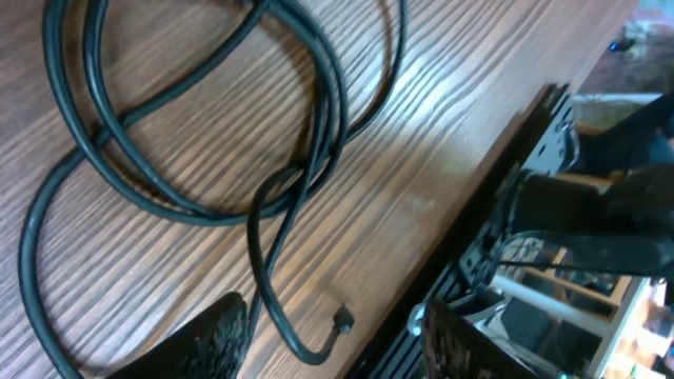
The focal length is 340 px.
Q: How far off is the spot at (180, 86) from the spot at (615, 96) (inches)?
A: About 94.3 inches.
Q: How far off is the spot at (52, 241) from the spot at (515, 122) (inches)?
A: About 15.1 inches.
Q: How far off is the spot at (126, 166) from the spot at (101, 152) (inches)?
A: About 0.5 inches.
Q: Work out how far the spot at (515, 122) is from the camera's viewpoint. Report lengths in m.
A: About 0.355 metres.
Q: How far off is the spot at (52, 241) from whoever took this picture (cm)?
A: About 14.3 centimetres.
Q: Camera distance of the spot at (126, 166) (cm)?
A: About 15.3 centimetres.
